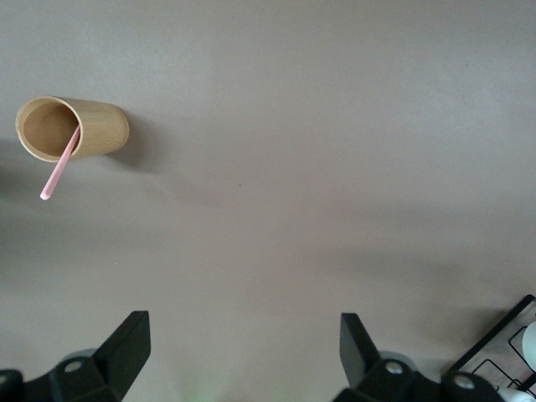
When adding a border on one side to centre the tan cup, which side gets the border, right or left? Format: JSON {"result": "left"}
If a tool sits on the right side of the tan cup in the camera's view and pushes it sideways, will the tan cup move away from the gripper? Format: JSON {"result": "yes"}
